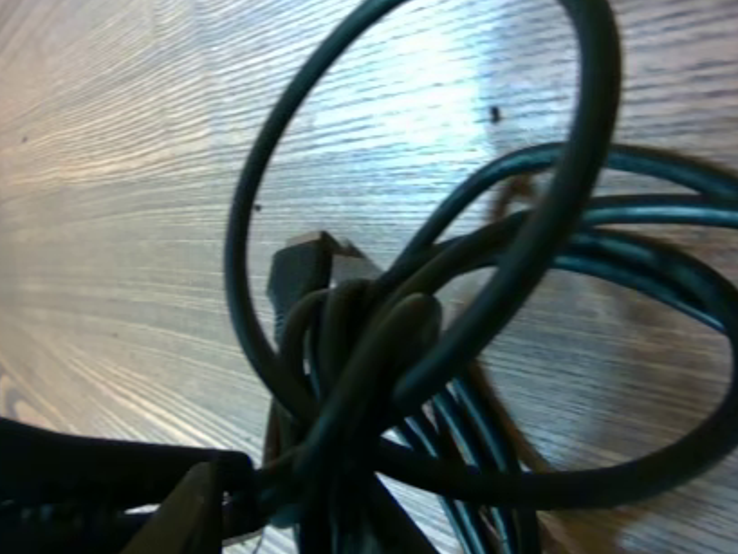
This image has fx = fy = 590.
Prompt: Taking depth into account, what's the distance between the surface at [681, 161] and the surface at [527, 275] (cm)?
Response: 7.0 cm

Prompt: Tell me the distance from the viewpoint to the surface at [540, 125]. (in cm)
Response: 15.1 cm

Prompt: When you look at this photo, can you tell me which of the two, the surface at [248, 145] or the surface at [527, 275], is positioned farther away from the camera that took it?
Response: The surface at [248, 145]

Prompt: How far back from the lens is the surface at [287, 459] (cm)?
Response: 9.3 cm

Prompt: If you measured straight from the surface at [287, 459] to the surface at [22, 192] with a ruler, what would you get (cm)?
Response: 45.9 cm

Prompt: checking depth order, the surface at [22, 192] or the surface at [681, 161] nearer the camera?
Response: The surface at [681, 161]

